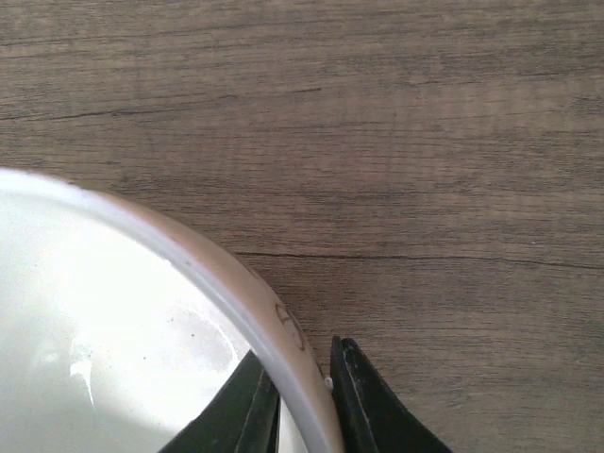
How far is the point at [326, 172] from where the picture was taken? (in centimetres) ~12.6 cm
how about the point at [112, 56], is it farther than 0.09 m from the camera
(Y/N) Y
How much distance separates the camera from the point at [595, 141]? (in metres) ~0.126 m
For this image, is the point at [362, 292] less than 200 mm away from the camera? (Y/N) Y
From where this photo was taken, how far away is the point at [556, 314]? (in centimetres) ~12.4 cm
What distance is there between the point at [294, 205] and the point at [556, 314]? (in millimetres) ~96 mm
